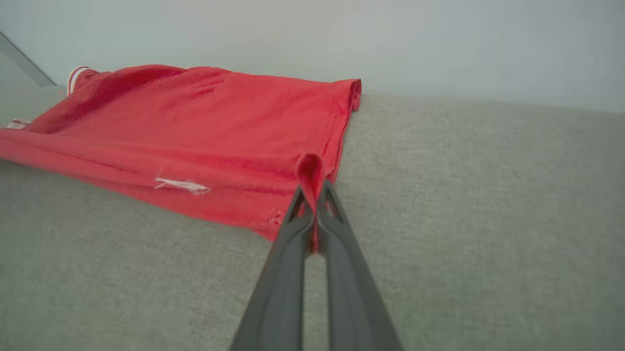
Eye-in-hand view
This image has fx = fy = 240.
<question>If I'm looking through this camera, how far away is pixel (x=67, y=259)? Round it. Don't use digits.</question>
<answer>seventeen centimetres</answer>
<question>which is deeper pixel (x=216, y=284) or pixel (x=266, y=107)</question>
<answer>pixel (x=266, y=107)</answer>
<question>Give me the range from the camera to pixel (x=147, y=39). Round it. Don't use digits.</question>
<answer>forty-five centimetres</answer>
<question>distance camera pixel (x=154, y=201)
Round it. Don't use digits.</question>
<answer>twenty centimetres</answer>
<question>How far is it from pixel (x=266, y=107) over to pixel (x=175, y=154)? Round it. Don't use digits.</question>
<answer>twelve centimetres</answer>
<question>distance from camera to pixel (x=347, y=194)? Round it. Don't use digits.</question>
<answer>nineteen centimetres</answer>
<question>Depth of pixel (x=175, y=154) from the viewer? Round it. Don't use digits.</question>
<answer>twenty centimetres</answer>
